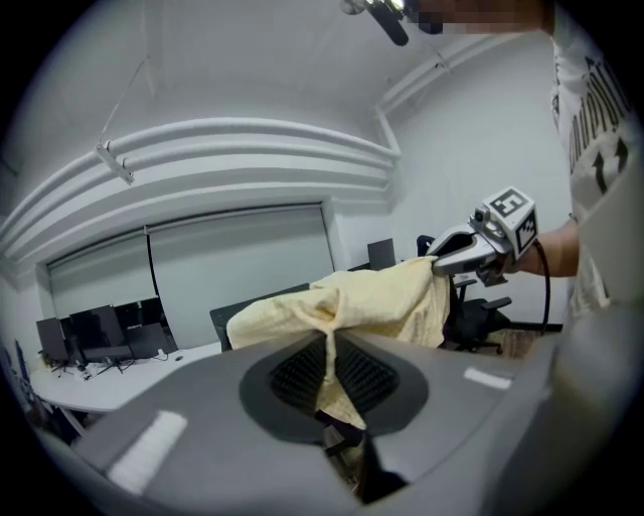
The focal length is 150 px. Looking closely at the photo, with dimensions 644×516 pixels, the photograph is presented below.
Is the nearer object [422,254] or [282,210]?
[422,254]

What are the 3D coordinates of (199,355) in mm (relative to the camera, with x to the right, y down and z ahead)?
(-818, 654, 727)

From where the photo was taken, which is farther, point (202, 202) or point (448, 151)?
point (448, 151)

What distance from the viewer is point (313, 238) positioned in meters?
1.61

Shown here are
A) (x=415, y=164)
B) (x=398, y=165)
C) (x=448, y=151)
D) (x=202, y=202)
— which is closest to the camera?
(x=202, y=202)

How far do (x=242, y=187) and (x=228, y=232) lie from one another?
40.6cm

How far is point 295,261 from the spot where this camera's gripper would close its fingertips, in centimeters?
142.6

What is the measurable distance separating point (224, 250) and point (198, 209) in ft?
1.36

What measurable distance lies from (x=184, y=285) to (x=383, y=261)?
1915 mm

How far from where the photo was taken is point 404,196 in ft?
5.80

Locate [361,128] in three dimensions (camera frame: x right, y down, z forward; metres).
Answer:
(0.556, -1.873, 1.803)

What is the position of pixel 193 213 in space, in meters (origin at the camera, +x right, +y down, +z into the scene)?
(-1.096, -0.364, 1.024)

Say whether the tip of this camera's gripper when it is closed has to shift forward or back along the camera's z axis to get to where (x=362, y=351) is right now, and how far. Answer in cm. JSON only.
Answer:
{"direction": "back", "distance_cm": 4.2}

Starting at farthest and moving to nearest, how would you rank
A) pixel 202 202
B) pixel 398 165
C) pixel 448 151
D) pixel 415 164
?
pixel 398 165 > pixel 415 164 > pixel 448 151 > pixel 202 202

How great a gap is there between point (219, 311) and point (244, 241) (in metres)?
0.65

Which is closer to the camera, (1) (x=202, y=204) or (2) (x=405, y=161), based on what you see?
(1) (x=202, y=204)

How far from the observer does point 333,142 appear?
94.3 centimetres

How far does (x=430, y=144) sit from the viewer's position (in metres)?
1.31

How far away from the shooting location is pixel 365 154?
1.47 m

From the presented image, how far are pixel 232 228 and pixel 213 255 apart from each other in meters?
0.29

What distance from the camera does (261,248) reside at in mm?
1351

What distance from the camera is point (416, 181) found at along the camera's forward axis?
1587mm

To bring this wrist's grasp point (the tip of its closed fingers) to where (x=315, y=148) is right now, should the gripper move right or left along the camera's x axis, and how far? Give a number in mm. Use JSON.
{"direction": "left", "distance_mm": 71}

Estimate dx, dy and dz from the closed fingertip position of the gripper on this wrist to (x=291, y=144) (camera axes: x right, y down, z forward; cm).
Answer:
(-23.9, -84.8, 81.5)

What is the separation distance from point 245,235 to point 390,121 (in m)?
2.35

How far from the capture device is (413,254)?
183.8 centimetres

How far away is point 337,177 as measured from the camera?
1.51 m
